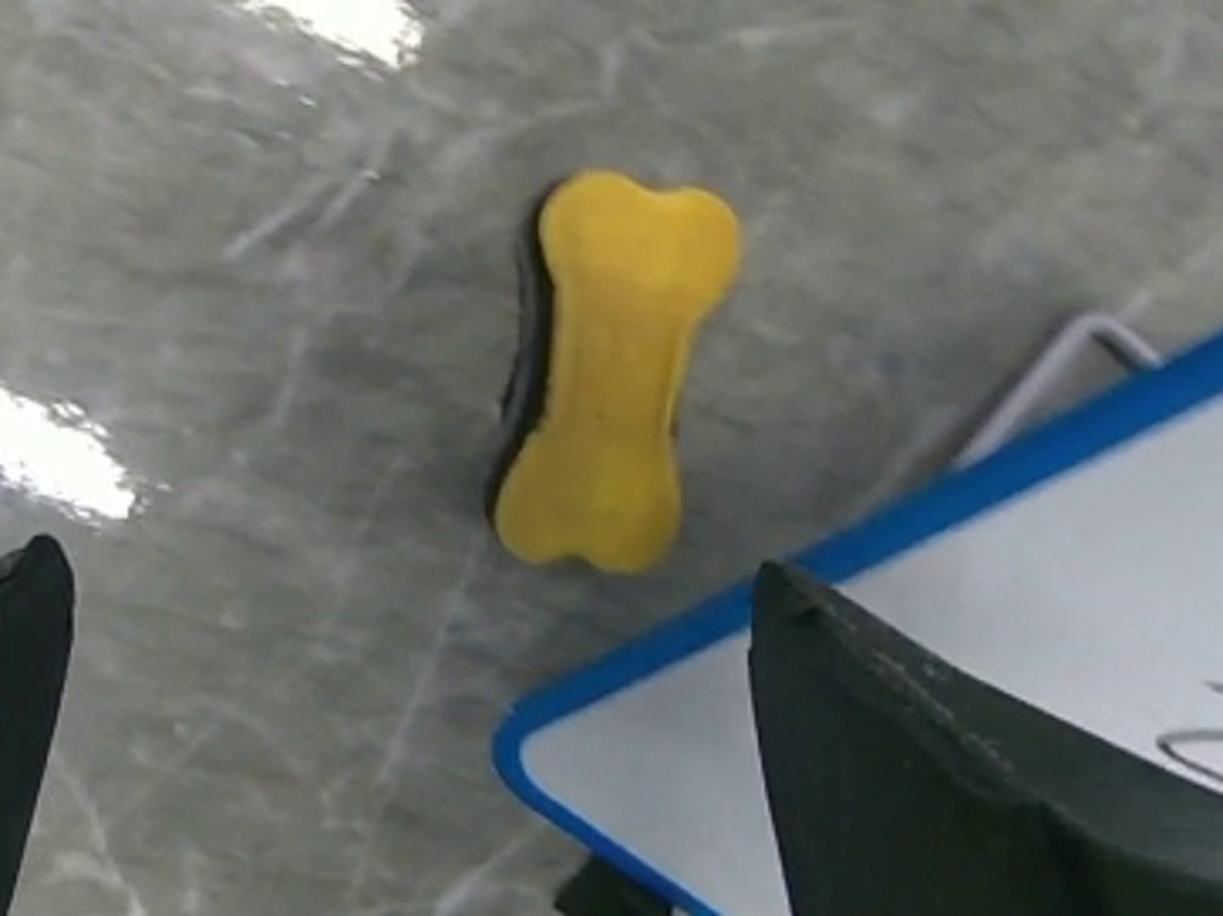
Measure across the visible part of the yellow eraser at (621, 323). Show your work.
Real size: about 7.0 cm
Endpoints: (588, 559), (641, 185)
Size in pixels = sqrt((641 - 588)^2 + (559 - 185)^2) = 378 px
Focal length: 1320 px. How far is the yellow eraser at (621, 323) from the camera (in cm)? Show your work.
Depth = focal length * real size / size in pixels = 1320 * 7.0 / 378 = 24.4 cm
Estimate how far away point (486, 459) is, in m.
0.264
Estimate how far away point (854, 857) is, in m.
0.108
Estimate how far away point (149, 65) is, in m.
0.239
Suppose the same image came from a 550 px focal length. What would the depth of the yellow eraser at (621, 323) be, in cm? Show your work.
Depth = focal length * real size / size in pixels = 550 * 7.0 / 378 = 10.2 cm
